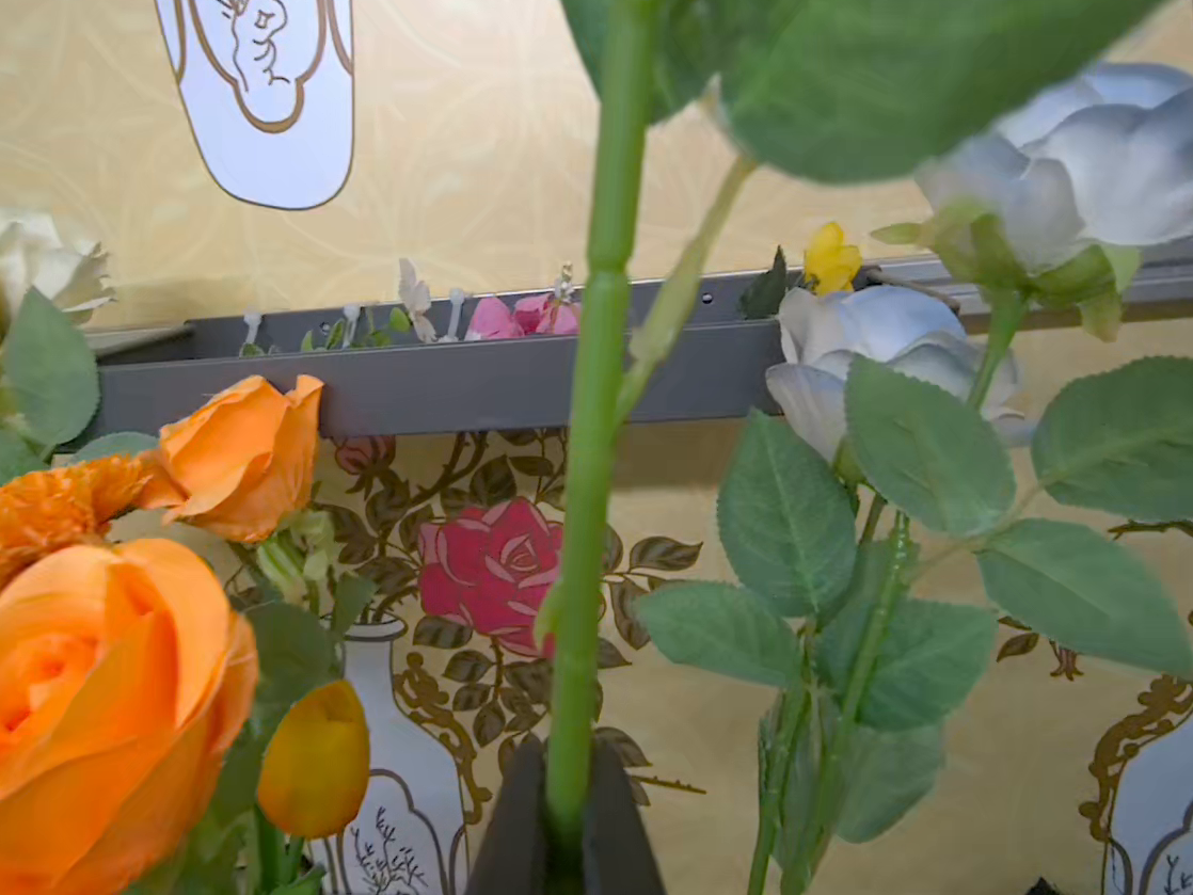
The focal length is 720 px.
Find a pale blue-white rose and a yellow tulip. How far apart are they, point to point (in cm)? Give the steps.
Pale blue-white rose: at (888, 325), depth ≈ 21.4 cm
Yellow tulip: at (312, 774), depth ≈ 22.3 cm
Difference in the image plane ≈ 21.7 cm
Depth difference = 22.3 − 21.4 = 0.9 cm
Total distance = √(difference in the image plane² + depth difference²) = √(21.7² + 0.9²) = 21.7 cm
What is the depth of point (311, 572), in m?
0.285
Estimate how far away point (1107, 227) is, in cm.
17.4
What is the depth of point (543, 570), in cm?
48.4
